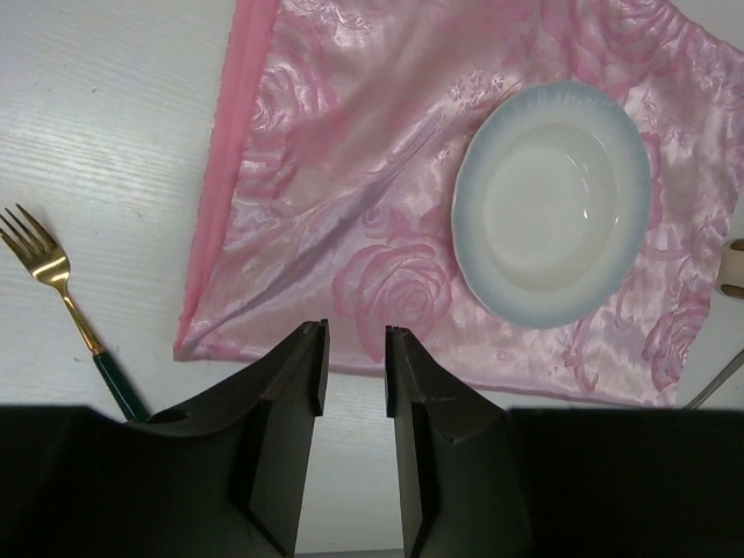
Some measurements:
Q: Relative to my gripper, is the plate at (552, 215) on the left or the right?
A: right
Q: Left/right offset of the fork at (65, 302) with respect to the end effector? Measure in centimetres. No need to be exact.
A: 20 to the left
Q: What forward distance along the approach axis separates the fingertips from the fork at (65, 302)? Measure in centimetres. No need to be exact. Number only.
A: 10
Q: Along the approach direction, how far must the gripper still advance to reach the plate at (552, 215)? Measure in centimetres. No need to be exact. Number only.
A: 24
